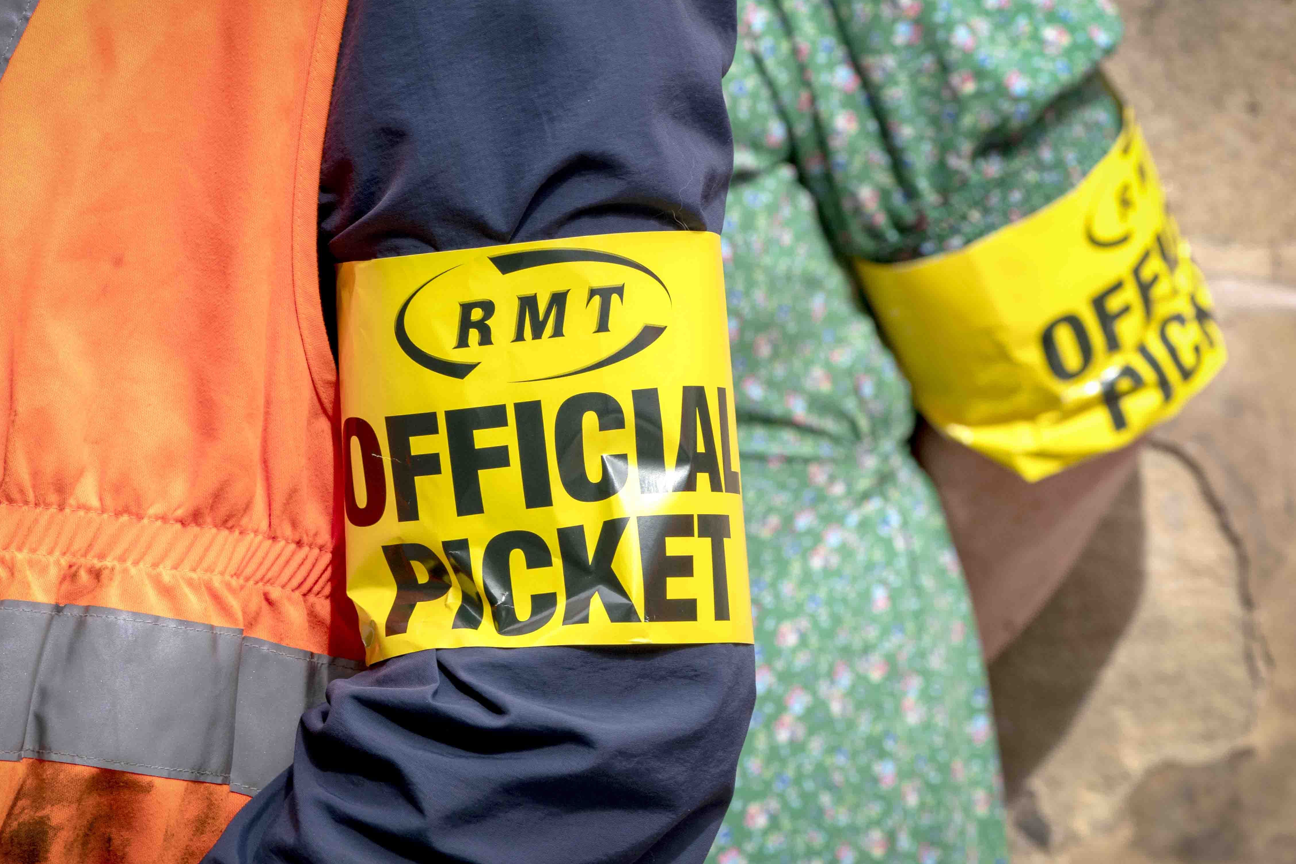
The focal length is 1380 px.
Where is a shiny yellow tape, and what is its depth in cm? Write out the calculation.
Location: (542, 446)
Endpoints: (511, 247), (573, 641)
Apparent span = sqrt((573 - 511)^2 + (641 - 247)^2) = 399 px
Actual span ≈ 11.3 cm
Depth = focal length * actual span / apparent span = 1380 * 11.3 / 399 = 39.1 cm
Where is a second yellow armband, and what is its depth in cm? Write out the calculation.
Location: (1055, 322)
Endpoints: (912, 386), (1192, 264)
Apparent span = sqrt((1192 - 912)^2 + (386 - 264)^2) = 305 px
Actual span ≈ 13.9 cm
Depth = focal length * actual span / apparent span = 1380 * 13.9 / 305 = 62.9 cm
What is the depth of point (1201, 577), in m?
0.880
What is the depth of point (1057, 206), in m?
0.600
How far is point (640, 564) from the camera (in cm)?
38.5
